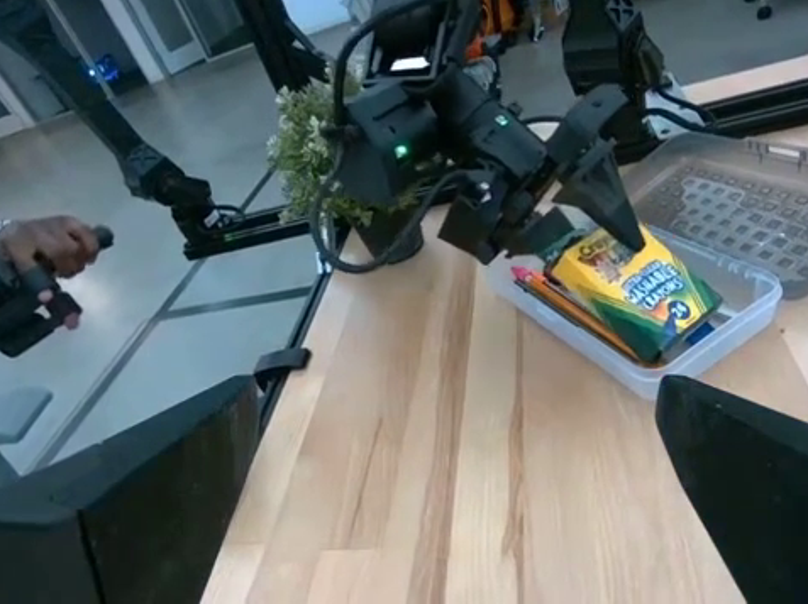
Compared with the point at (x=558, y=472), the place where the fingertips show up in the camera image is higher.
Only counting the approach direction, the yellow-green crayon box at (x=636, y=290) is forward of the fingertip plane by 0.279m.
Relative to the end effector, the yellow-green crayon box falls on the right.
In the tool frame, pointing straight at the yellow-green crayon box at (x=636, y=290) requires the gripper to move down.
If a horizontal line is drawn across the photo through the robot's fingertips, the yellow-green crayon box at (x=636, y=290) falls above it.
